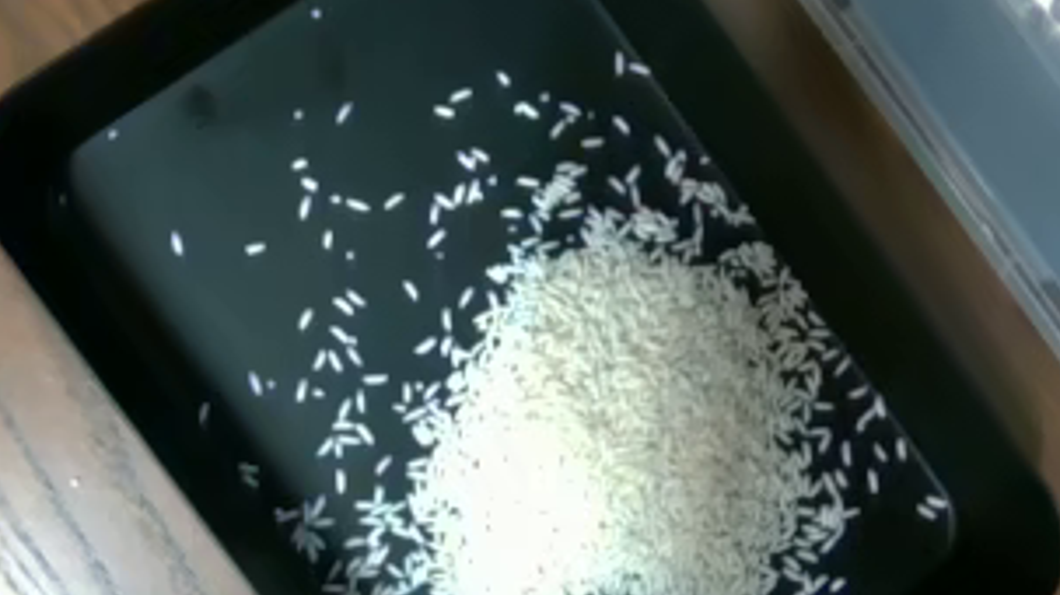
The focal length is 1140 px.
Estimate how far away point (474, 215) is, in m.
0.331
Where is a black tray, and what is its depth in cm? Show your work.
Pixel: (299, 33)
Endpoints: (250, 572), (809, 164)
Apparent size = sqrt((809 - 250)^2 + (572 - 164)^2) = 692 px
True size ≈ 19.8 cm
Distance = focal length * true size / apparent size = 1140 * 19.8 / 692 = 32.6 cm
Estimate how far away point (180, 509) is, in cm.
31.7
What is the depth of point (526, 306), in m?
0.332
